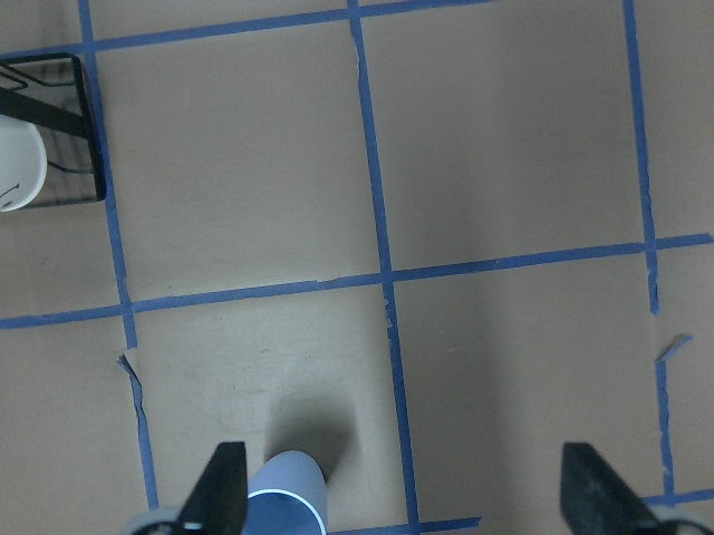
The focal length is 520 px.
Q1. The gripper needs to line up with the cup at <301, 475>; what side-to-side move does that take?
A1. left: 0.062 m

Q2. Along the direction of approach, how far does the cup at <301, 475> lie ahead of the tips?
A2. 0.251 m

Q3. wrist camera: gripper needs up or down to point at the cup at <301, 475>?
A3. down

